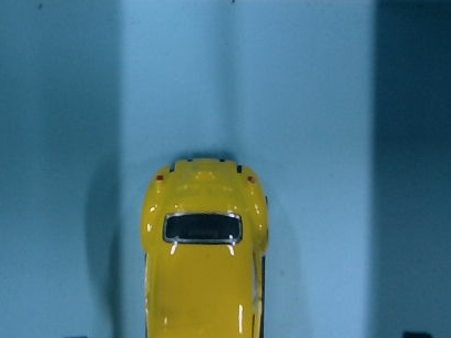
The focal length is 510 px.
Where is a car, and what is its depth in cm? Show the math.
Position in the image: (205, 206)
Edge pixels: (145, 293), (263, 293)
Size in pixels = 263 - 145 = 118 px
True size ~ 4.1 cm
Distance from the camera = focal length * true size / size in pixels = 510 * 4.1 / 118 = 17.7 cm
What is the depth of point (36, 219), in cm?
20.3
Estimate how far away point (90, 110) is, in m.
0.199
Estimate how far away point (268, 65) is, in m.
0.197
